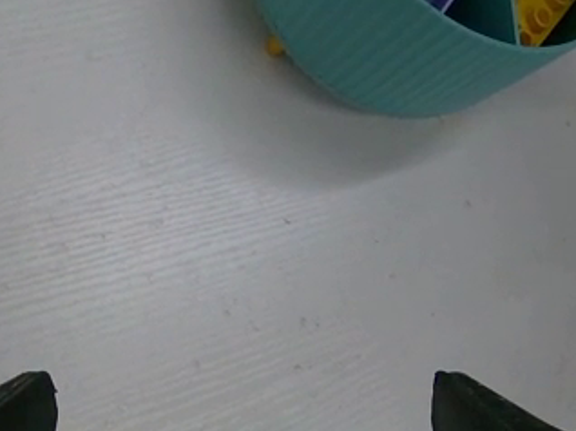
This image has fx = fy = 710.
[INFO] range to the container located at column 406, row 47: 10.7 inches
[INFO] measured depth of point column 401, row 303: 13.0 inches
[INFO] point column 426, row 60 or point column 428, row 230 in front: Point column 426, row 60
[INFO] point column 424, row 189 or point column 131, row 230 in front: Point column 131, row 230
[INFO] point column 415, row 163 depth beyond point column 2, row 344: 3.8 inches
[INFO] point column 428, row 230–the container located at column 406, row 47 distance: 4.1 inches
